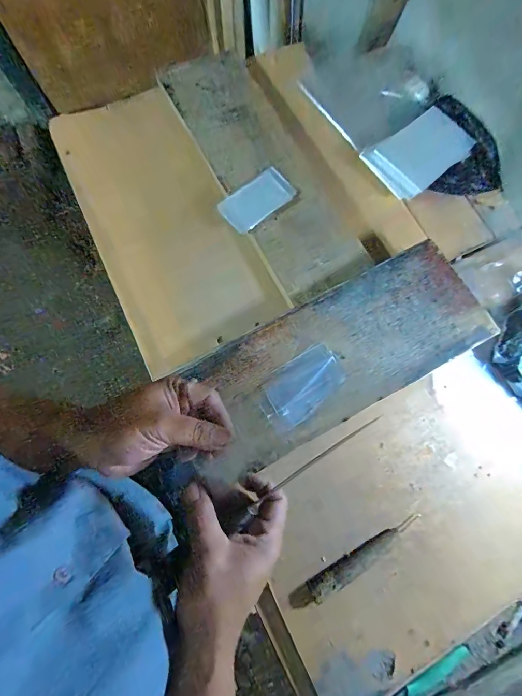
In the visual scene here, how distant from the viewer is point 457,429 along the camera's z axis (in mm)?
529

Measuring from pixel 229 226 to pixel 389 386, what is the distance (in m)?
0.352

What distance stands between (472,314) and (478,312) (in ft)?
0.033

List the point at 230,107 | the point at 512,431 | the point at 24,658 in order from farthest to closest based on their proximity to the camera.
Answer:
1. the point at 230,107
2. the point at 512,431
3. the point at 24,658

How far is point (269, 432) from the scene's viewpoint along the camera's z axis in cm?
47.2

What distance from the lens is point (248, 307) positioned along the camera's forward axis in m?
0.546

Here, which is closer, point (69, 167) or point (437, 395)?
point (437, 395)

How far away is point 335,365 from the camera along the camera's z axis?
1.609 ft

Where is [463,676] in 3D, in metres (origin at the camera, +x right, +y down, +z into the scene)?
(0.272, 0.441, 0.460)

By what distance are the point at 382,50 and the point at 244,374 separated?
765 millimetres

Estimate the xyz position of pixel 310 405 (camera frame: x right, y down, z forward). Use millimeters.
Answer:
(70, 80, 478)

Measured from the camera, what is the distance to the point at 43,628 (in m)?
0.209

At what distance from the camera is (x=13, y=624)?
7.86 inches

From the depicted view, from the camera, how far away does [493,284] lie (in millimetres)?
597

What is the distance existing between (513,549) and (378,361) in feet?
1.042

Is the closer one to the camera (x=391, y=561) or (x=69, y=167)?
(x=391, y=561)

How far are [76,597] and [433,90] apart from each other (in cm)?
93.7

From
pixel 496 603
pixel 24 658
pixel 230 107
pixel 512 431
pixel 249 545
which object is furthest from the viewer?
pixel 230 107

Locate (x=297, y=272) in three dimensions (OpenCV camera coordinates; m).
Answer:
(0.059, -0.122, 0.555)

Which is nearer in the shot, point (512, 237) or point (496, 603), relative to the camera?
point (496, 603)

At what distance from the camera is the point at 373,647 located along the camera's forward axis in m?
0.442

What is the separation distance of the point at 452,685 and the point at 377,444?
320 millimetres

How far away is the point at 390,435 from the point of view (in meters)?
0.516
